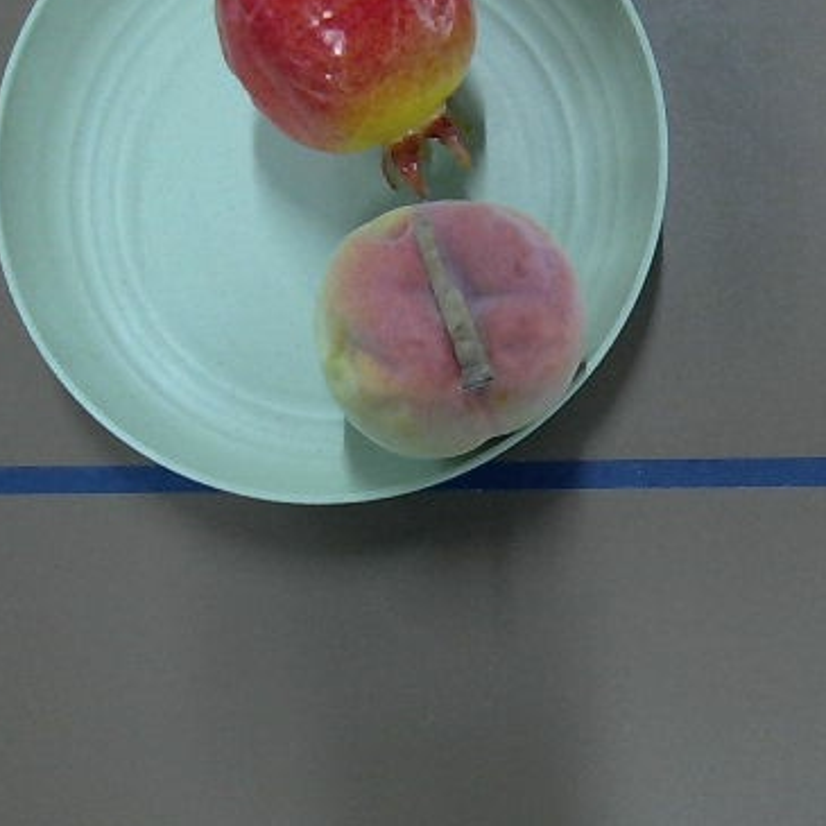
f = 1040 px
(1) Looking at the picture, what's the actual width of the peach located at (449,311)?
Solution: 3.0 inches
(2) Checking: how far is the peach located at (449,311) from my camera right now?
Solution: 11.6 inches
